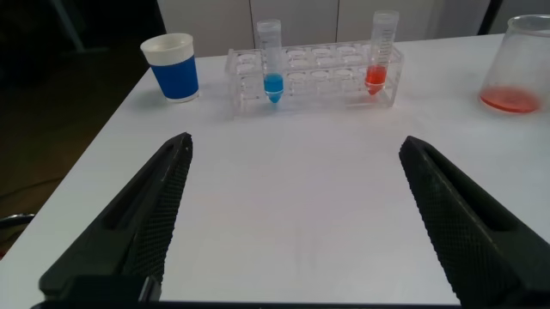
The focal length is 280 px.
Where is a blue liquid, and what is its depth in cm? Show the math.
Pixel: (273, 86)
Endpoints: (273, 73), (273, 102)
Size in pixels = 102 − 73 = 29 px
True size ≈ 4.2 cm
Depth = focal length × true size ÷ size in pixels = 280 × 4.2 ÷ 29 = 40.6 cm
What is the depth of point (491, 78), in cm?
37.5
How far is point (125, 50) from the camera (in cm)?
279.8
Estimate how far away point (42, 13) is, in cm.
256.0
